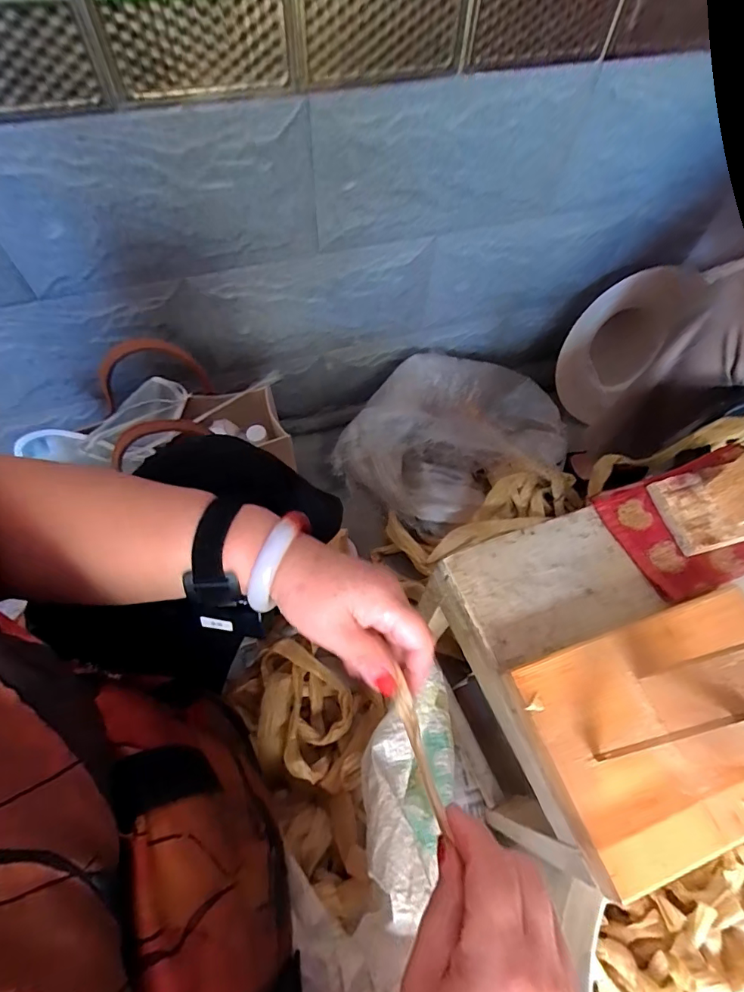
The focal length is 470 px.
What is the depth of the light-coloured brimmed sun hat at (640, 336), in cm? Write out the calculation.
Edges: (692, 269), (569, 414)
Physical size: about 40.6 cm
Apparent size = sqrt((692 - 569)^2 + (414 - 269)^2) = 190 px
Depth = focal length * physical size / apparent size = 470 * 40.6 / 190 = 100.4 cm
